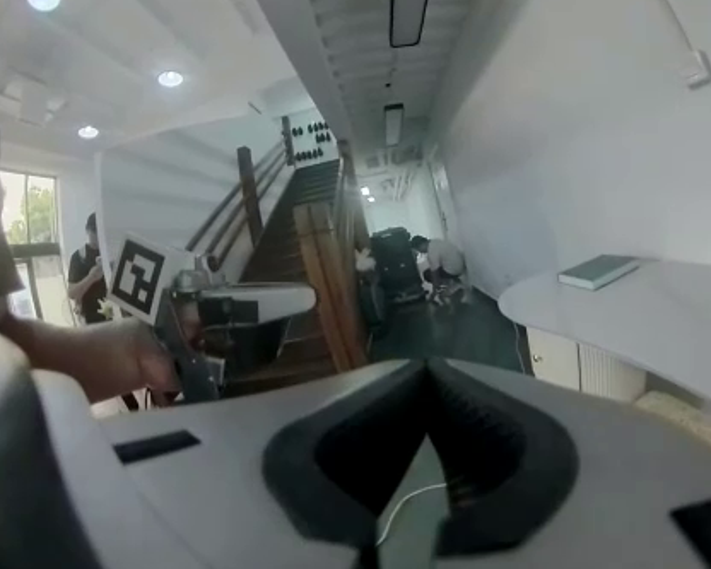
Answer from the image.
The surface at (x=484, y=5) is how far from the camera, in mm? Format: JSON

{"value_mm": 891}

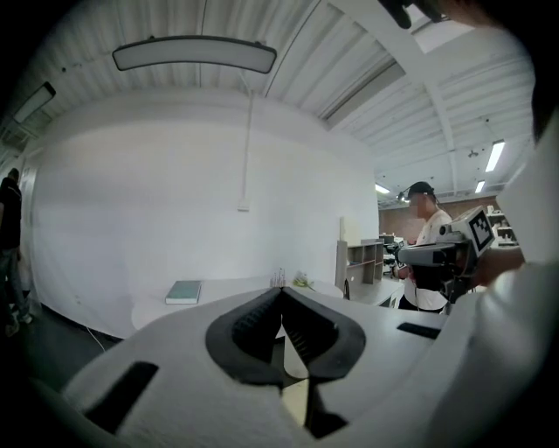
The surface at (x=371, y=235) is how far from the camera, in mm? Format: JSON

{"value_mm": 1728}

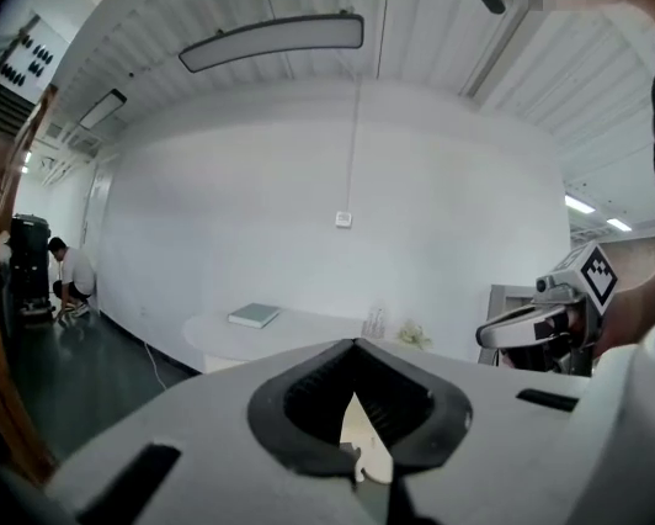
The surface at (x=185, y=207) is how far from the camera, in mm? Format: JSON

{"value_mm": 1271}

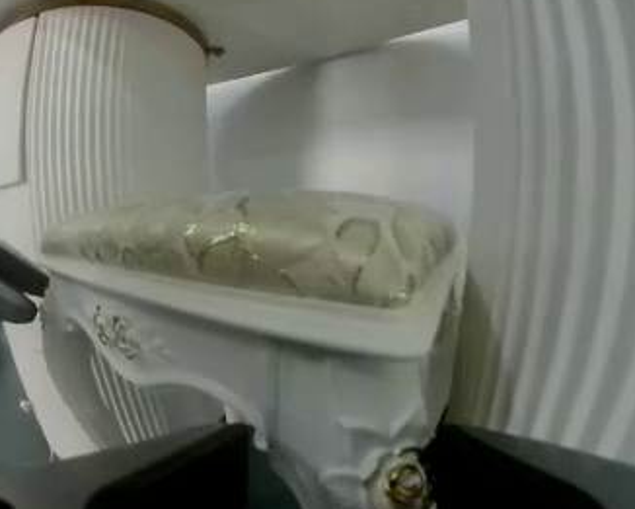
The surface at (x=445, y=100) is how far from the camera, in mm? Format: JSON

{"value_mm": 472}

